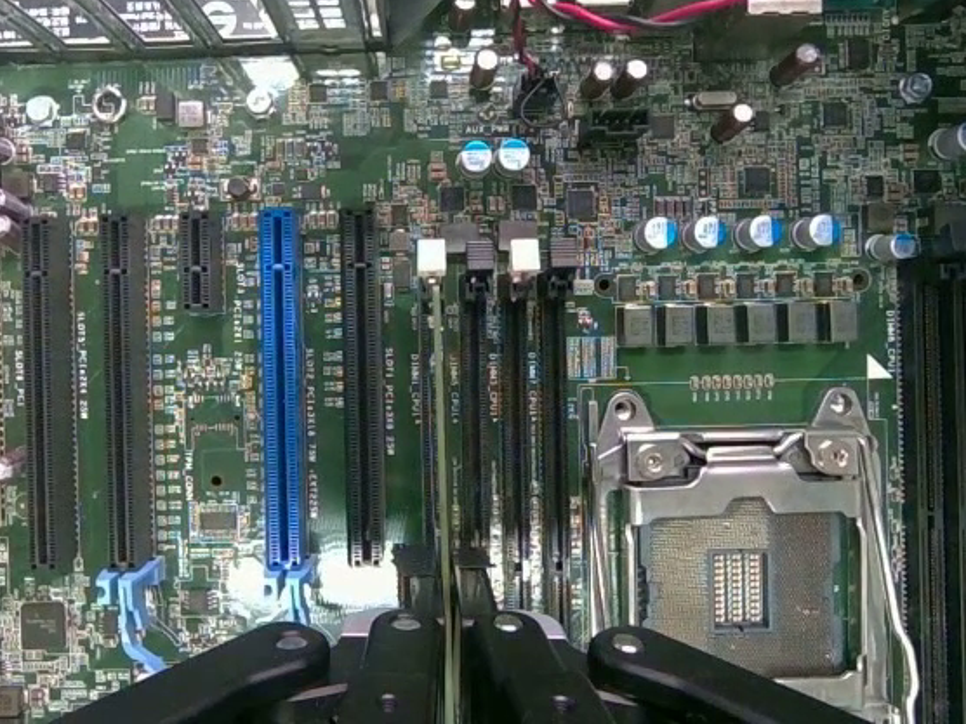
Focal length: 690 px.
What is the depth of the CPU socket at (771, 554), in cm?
17.4
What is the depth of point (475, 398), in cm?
17.6
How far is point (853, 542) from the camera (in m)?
0.174
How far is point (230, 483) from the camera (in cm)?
17.9
